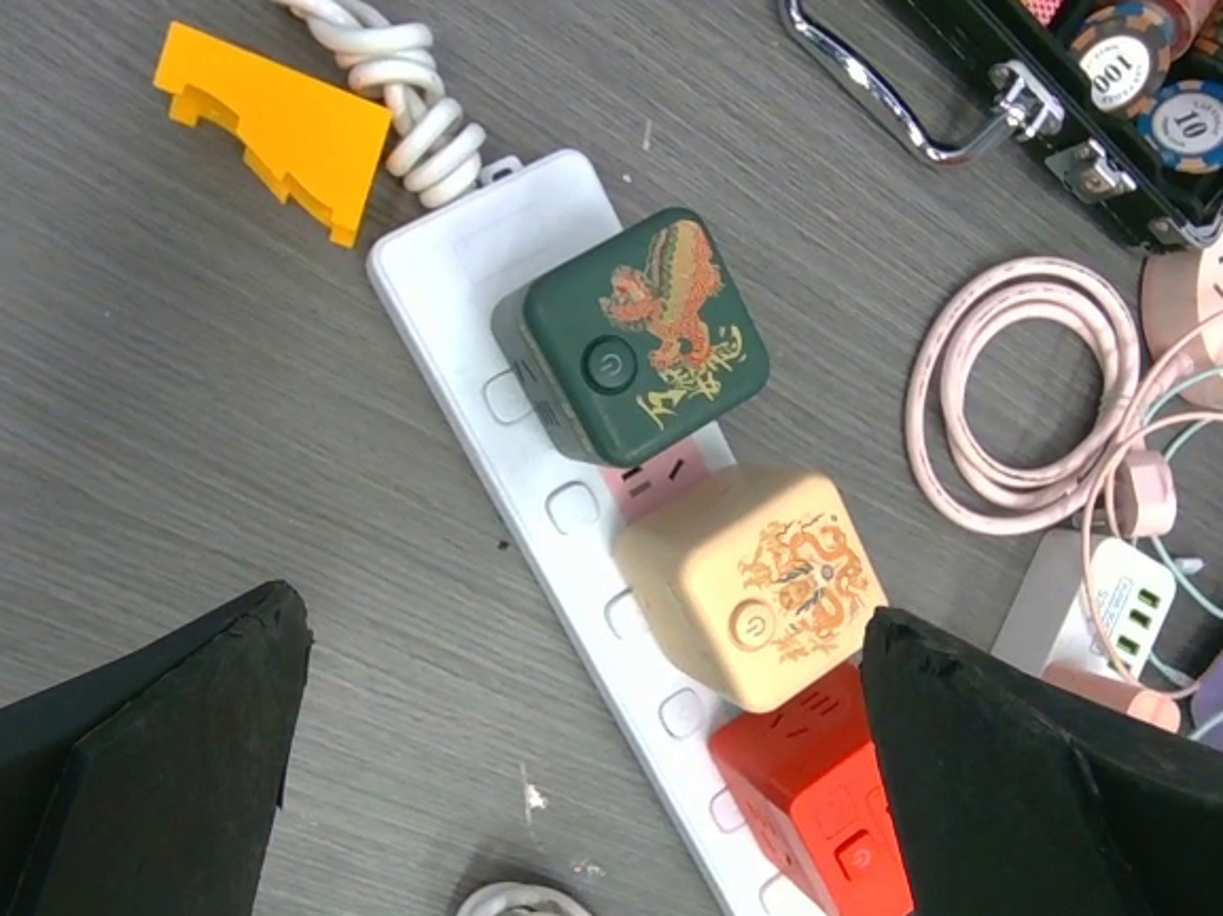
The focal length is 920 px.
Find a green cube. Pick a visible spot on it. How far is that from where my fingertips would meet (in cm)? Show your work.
Where the fingertips would meet: at (586, 624), depth ≈ 14.9 cm
Green cube: at (641, 336), depth ≈ 24.3 cm
Forward = object depth - fingertip depth = 24.3 - 14.9 = 9.4 cm
Right of the fingertips ≈ 1.2 cm
Down from the fingertips ≈ -6.5 cm
Distance = √(forward² + right² + down²) = √(9.4² + 1.2² + (-6.5)²) = 11.5 cm
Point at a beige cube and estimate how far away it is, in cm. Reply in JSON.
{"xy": [749, 590], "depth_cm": 25.9}
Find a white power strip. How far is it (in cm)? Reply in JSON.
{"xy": [448, 300], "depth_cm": 28.4}
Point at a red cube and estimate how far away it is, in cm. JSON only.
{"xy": [821, 817], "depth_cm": 27.3}
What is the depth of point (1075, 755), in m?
0.085
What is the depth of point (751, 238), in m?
0.345
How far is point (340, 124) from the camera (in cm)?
27.0
